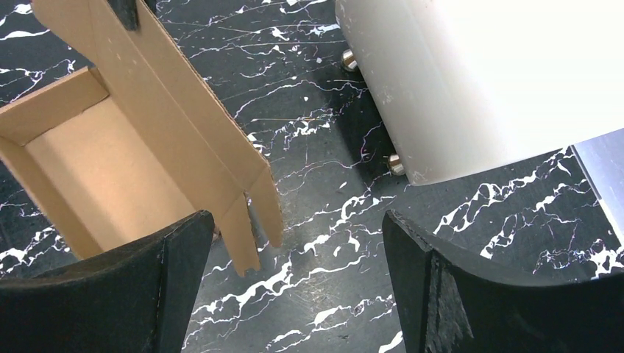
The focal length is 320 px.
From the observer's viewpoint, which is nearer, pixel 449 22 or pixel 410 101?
pixel 449 22

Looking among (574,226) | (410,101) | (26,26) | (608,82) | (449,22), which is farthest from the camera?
(574,226)

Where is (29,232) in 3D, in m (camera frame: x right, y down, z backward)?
(-0.259, 0.048, -0.288)

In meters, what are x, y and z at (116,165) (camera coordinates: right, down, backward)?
(-0.187, -0.013, -0.303)

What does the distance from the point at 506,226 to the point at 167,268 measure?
0.376 meters

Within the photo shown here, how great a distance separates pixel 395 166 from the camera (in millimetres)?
335

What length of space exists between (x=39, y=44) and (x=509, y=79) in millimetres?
410

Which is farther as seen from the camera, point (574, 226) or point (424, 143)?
point (574, 226)

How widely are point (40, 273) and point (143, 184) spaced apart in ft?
0.382

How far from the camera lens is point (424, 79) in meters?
0.188

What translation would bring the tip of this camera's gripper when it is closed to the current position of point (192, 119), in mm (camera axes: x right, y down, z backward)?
(-61, -52, -34)

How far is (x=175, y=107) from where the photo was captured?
19.3cm

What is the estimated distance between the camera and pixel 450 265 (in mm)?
80

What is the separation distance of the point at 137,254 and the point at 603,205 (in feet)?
1.653

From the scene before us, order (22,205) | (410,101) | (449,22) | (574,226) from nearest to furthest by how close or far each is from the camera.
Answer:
(449,22), (410,101), (22,205), (574,226)

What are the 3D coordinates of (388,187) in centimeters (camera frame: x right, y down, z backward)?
(8.3, 0.8, -34.8)

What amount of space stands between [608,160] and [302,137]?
0.375 metres

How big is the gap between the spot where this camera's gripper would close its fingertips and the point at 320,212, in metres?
0.184

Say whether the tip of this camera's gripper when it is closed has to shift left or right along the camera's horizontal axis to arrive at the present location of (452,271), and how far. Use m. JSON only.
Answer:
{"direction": "right", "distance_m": 0.042}

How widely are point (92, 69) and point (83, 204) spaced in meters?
0.122

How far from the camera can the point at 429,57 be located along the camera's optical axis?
180 mm

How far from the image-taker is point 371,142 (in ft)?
1.158

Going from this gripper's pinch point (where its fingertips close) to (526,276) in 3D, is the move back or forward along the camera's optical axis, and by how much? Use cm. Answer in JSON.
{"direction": "back", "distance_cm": 7.8}

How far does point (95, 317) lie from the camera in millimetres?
67

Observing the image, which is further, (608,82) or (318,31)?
(318,31)

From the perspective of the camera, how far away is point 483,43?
155 mm

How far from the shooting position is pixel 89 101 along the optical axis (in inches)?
11.69
